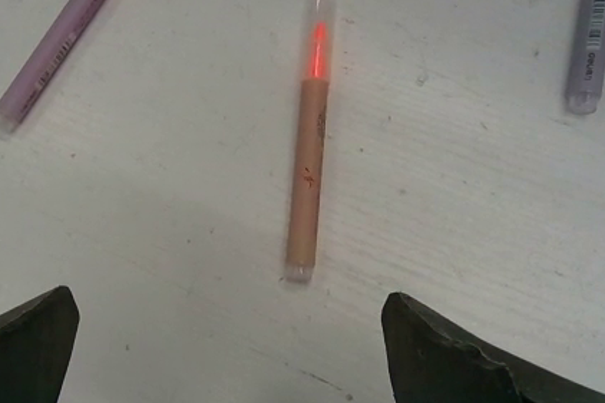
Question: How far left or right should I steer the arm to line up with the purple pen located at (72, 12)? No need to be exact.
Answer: 74 millimetres to the left or so.

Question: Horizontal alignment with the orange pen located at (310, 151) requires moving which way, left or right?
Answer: Confirmed: right.

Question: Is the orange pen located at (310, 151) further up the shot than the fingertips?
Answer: Yes.

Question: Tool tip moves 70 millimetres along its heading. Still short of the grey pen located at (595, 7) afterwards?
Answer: Yes

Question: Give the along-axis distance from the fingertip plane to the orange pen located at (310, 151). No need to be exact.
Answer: Approximately 89 millimetres.

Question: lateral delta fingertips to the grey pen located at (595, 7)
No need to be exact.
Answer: Roughly 141 millimetres to the right.

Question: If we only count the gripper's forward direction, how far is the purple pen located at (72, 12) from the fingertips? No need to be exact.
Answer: Roughly 152 millimetres ahead of the tips.

